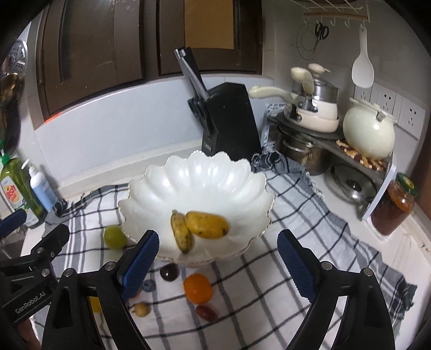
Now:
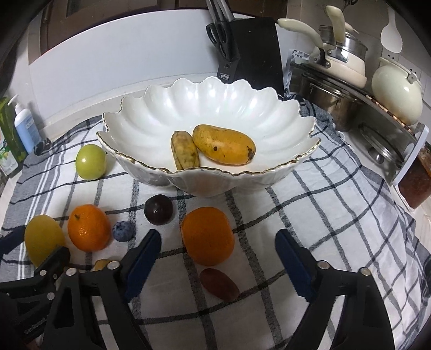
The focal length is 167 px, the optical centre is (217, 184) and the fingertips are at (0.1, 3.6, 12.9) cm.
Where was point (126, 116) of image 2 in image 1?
[135, 200]
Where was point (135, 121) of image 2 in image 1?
[142, 202]
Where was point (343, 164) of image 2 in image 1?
[308, 218]
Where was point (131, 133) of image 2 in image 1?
[141, 215]
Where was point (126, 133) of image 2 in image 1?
[138, 216]
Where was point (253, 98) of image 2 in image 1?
[230, 173]
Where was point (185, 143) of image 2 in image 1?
[180, 227]
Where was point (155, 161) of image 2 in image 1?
[161, 238]
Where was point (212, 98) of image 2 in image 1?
[199, 174]
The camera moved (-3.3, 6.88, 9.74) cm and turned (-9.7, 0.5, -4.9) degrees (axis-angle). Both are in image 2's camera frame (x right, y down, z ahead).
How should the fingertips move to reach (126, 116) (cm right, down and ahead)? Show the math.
Same point in image 1: (135, 200)
Lens distortion: too large to triangulate
Depth ≈ 21.1 cm
Right of the camera ≈ -13.9 cm
Down from the camera ≈ -10.4 cm
From the fingertips = (right, down, depth) - fingertips = (-13.9, -10.4, 21.1) - (0.1, 3.6, 12.9) = (-14.0, -14.0, 8.2) cm
Is that point where the fingertips would close? no
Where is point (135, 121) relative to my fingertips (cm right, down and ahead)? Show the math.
Same point in image 1: (142, 202)
Lens distortion: too large to triangulate
Depth ≈ 22.8 cm
Right of the camera ≈ -13.1 cm
Down from the camera ≈ -10.1 cm
From the fingertips = (right, down, depth) - fingertips = (-13.1, -10.1, 22.8) - (0.1, 3.6, 12.9) = (-13.2, -13.7, 9.9) cm
Is that point where the fingertips would close? no
